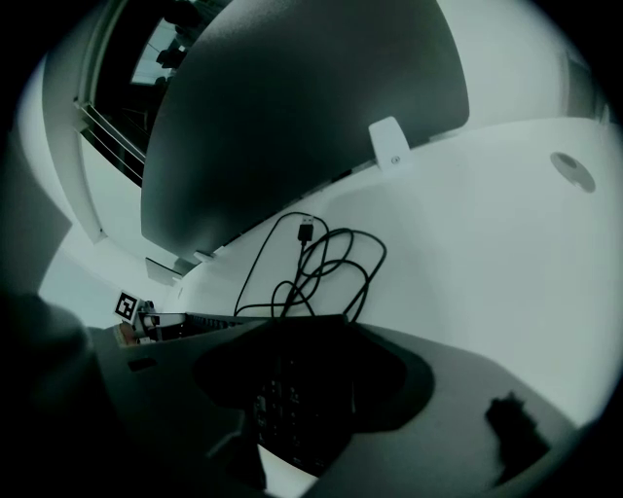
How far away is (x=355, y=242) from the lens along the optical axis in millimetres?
143

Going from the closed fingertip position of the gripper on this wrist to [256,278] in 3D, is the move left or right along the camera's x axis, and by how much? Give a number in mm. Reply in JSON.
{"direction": "left", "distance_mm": 83}

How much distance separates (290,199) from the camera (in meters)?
0.237

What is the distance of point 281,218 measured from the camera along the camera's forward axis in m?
0.256

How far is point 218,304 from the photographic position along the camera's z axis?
26.1cm

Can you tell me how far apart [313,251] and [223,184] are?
0.185m

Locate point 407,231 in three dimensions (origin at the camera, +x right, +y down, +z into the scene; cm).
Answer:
(8.3, -1.6, 11.8)

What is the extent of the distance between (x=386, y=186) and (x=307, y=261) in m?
0.128

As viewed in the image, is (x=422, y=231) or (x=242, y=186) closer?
(x=422, y=231)

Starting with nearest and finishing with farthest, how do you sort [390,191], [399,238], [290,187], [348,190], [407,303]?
1. [407,303]
2. [399,238]
3. [390,191]
4. [348,190]
5. [290,187]

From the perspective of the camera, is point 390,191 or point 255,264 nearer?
point 390,191

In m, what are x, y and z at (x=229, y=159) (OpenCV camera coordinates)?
(-0.118, -0.125, 0.168)

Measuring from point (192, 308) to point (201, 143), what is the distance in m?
0.461

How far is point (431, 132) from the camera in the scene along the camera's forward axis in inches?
4.72

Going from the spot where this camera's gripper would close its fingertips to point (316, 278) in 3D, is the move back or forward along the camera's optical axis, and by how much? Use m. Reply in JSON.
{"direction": "forward", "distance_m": 0.042}

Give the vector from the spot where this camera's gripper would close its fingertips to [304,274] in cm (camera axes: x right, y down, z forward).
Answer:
(-0.4, -2.5, 4.8)

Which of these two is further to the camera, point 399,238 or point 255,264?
point 255,264

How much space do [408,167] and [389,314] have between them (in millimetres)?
164

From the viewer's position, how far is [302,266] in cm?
16.8

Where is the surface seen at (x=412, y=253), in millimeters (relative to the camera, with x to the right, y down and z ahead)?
(80, 4, 107)

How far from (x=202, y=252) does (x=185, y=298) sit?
0.272m

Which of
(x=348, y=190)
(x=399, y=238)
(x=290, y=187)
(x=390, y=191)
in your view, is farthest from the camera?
(x=290, y=187)

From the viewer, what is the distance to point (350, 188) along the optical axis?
0.614ft

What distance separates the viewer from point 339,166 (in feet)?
0.599

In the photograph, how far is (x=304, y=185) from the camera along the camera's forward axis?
0.211m

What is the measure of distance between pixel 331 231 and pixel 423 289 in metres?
0.103

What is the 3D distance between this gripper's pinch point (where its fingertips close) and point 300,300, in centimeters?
4.1
